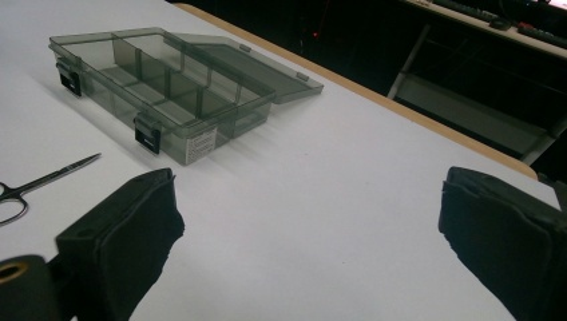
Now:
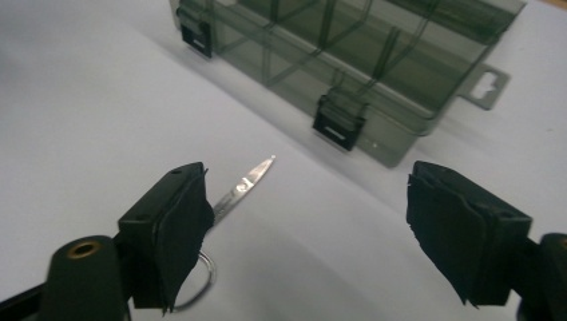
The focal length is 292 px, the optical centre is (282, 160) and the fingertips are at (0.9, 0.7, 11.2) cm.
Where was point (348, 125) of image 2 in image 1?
[149, 134]
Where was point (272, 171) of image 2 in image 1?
[98, 161]
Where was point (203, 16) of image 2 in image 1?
[74, 68]
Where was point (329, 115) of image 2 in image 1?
[141, 130]
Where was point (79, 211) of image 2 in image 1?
out of view
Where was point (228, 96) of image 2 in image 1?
[84, 120]
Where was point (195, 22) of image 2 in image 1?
[67, 71]
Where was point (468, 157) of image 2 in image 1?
[243, 163]
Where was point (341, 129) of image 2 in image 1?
[149, 138]
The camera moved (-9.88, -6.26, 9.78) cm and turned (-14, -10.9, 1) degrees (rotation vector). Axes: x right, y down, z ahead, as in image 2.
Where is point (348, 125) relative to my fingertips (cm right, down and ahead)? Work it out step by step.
In image 1: (149, 134)
Lens distortion: small
With the camera's turn undone = (149, 134) rotated by (14, 10.9, -1) degrees = (206, 65)
Parallax in x = 206 - 348 = -142 px
Pixels from centre = 206 - 282 = -76 px
Depth = (focal length * move right - pixels from centre * move ahead) / parallax = (292 * (-9.88) - (-76) * 9.78) / (-142) = (-2884.96 - (-743.28)) / (-142) = -2141.68 / (-142) = 15.1 cm
Right of the camera = (x - centre x) * depth / focal length = (348 - 282) * 15.1 / 292 = 3.4 cm
Down from the camera = (y - centre y) * depth / focal length = (125 - 160) * 15.1 / 292 = -1.8 cm
From the fingertips = (right, down, depth) - fingertips = (3.4, -1.8, 15.1) - (0.9, 0.7, 11.2) = (2.5, -2.5, 3.9) cm
Between the fingers? no
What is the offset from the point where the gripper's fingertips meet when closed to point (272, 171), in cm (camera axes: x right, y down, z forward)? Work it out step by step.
In image 1: (98, 161)
Lens distortion: small
With the camera's turn undone = (98, 161) rotated by (14, 10.9, -1) degrees = (164, 94)
Parallax in x = 164 - 272 = -108 px
Pixels from centre = 164 - 282 = -118 px
Depth = (focal length * move right - pixels from centre * move ahead) / parallax = (292 * (-9.88) - (-118) * 9.78) / (-108) = (-2884.96 - (-1154.04)) / (-108) = -1730.92 / (-108) = 16.0 cm
Right of the camera = (x - centre x) * depth / focal length = (272 - 282) * 16.0 / 292 = -0.5 cm
Down from the camera = (y - centre y) * depth / focal length = (171 - 160) * 16.0 / 292 = 0.6 cm
From the fingertips = (right, down, depth) - fingertips = (-0.5, 0.6, 16.0) - (0.9, 0.7, 11.2) = (-1.4, -0.1, 4.8) cm
Between the fingers? no
